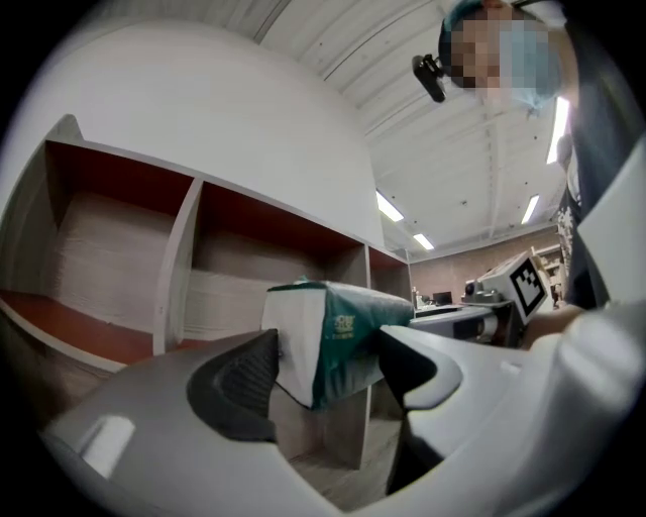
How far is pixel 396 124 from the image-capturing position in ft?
3.969

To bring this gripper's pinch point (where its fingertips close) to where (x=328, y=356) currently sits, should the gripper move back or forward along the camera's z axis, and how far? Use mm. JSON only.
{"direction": "back", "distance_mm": 24}

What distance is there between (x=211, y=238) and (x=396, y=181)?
243.6 cm

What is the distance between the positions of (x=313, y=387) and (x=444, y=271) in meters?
5.308

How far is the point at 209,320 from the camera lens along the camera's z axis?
0.702ft

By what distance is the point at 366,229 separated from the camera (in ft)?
1.973

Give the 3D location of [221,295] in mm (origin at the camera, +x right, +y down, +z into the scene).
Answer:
(-184, 69, 238)

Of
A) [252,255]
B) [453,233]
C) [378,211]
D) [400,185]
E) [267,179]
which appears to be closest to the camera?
[252,255]

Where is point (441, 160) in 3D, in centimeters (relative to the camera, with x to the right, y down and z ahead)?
(153.4, -127.2, 150.0)

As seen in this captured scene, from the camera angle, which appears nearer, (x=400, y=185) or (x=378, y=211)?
(x=378, y=211)

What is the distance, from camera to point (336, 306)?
0.093 m

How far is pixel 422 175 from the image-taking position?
5.960 feet

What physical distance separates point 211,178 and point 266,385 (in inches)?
8.57

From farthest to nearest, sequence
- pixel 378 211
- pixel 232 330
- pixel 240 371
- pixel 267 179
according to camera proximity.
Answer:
1. pixel 378 211
2. pixel 267 179
3. pixel 232 330
4. pixel 240 371

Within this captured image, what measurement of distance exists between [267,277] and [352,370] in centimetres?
25.4

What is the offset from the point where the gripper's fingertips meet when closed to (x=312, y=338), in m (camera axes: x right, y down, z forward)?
(-0.016, -0.001, -0.020)

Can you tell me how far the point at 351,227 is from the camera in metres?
0.529

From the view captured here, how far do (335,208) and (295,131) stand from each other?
325mm

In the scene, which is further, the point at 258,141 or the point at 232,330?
the point at 258,141

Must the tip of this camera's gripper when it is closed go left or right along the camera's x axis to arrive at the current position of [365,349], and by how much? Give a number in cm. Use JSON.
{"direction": "right", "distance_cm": 2.2}

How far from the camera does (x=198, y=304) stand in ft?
0.685

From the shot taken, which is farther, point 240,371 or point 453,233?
point 453,233

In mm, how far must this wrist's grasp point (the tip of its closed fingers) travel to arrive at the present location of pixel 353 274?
226

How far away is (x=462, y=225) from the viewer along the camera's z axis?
2.887 metres

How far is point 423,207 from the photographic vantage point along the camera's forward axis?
252.2 cm

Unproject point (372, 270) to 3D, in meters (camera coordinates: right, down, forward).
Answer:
(0.179, 0.049, 0.545)

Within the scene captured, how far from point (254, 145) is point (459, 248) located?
17.845 ft
